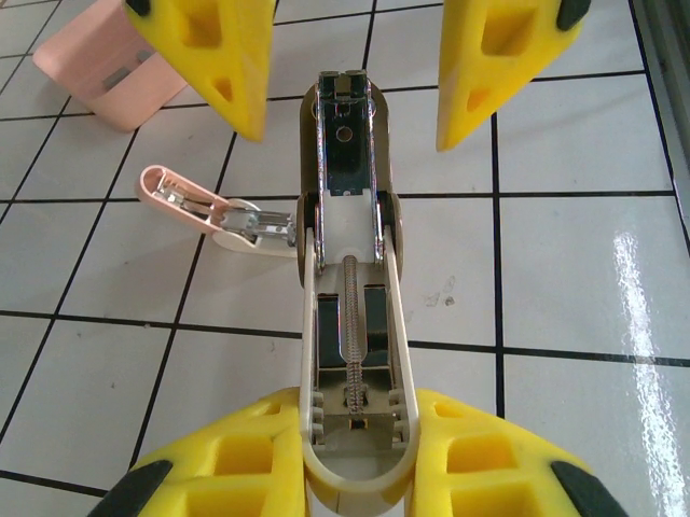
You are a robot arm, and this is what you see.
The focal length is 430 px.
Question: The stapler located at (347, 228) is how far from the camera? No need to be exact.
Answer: 112 mm.

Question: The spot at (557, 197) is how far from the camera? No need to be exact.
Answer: 260 mm.

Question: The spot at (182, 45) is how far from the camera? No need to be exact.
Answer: 98 mm.

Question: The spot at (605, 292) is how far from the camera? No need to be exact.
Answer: 229 mm.

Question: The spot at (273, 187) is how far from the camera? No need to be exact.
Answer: 313 mm.

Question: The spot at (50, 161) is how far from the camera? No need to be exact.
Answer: 385 mm.

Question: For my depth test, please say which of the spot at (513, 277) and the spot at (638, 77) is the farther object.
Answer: The spot at (638, 77).

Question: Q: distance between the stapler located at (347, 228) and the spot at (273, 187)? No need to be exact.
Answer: 212 mm.

